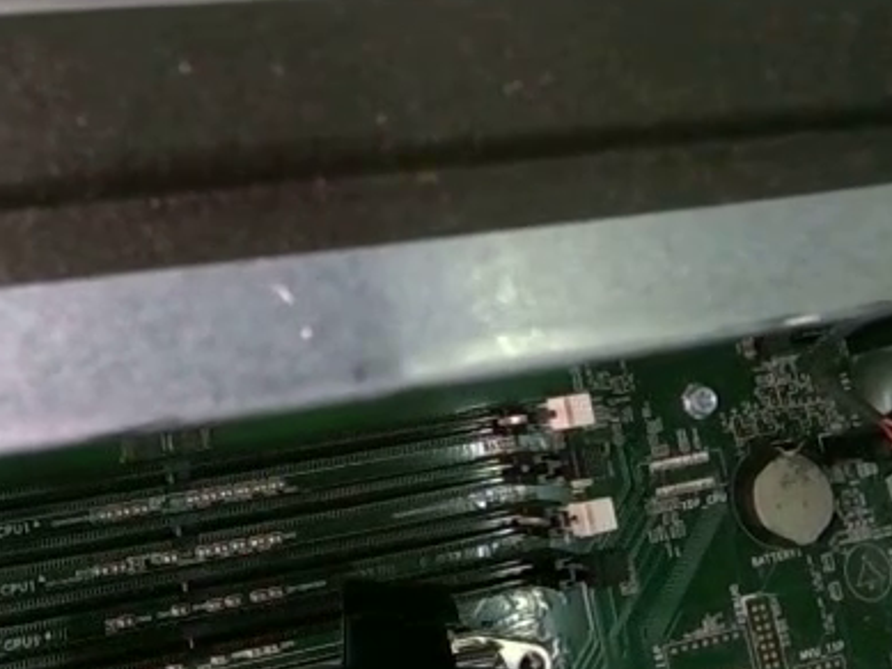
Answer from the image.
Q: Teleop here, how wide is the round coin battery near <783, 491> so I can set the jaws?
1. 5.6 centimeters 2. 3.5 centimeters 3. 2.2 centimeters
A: 3
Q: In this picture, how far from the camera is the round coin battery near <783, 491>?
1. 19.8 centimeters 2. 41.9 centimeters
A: 1
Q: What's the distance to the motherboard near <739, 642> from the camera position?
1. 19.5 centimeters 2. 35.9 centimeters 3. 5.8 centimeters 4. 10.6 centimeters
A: 1
